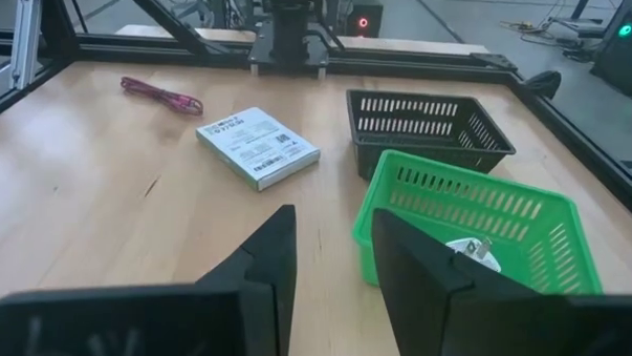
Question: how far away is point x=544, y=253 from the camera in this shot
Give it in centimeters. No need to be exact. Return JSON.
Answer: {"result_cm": 27}

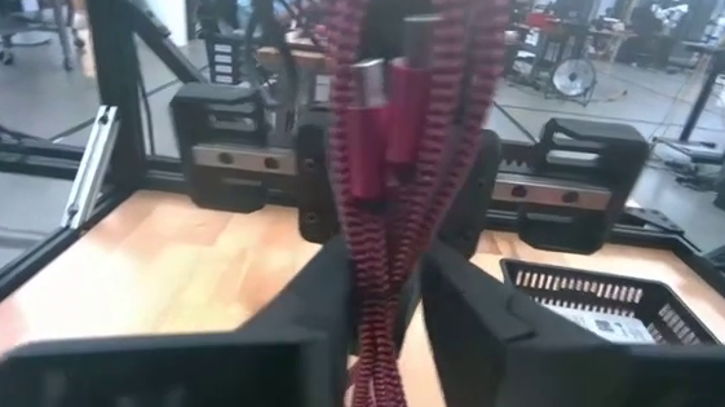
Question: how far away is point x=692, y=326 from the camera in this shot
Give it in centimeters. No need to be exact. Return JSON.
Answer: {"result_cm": 34}

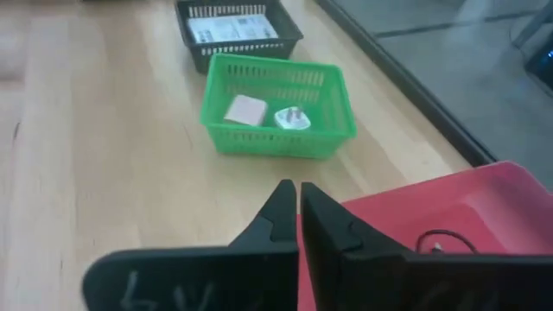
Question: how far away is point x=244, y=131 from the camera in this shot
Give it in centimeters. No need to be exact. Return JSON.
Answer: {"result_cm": 27}

